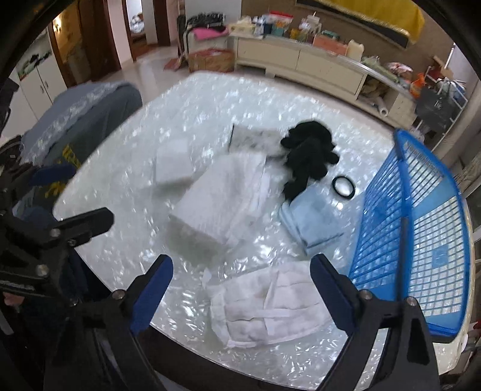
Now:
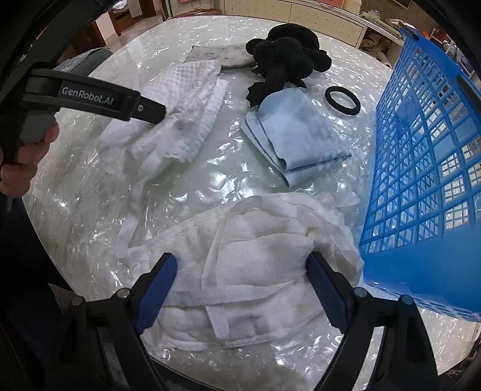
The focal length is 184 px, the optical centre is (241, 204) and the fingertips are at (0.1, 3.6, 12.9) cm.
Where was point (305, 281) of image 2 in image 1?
[316, 307]
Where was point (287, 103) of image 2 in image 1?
[307, 199]
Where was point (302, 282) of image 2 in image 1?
[314, 308]
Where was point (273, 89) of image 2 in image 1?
[301, 188]
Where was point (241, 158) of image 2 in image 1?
[279, 236]
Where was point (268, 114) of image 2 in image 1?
[296, 205]
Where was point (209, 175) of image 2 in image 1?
[260, 247]
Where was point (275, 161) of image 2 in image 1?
[300, 241]
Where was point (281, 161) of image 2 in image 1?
[303, 241]
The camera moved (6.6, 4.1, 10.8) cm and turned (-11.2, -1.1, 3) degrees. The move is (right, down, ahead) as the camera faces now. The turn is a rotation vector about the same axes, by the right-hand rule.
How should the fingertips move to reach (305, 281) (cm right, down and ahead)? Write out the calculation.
In image 1: (316, 307)
Lens distortion: too large to triangulate
Depth by eye ≈ 11.1 cm
Right of the camera ≈ 4.3 cm
Down from the camera ≈ 5.1 cm
Offset = (right, down, depth) - fingertips = (4.3, 5.1, 11.1) - (0.1, 3.6, 12.9) = (4.2, 1.5, -1.8) cm
Between the fingers? maybe
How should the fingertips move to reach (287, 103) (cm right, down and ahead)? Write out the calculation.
In image 1: (307, 199)
Lens distortion: too large to triangulate
Depth by eye ≈ 17.7 cm
Right of the camera ≈ 5.0 cm
Down from the camera ≈ -11.1 cm
Offset = (right, down, depth) - fingertips = (5.0, -11.1, 17.7) - (0.1, 3.6, 12.9) = (4.9, -14.7, 4.8) cm
Between the fingers? no
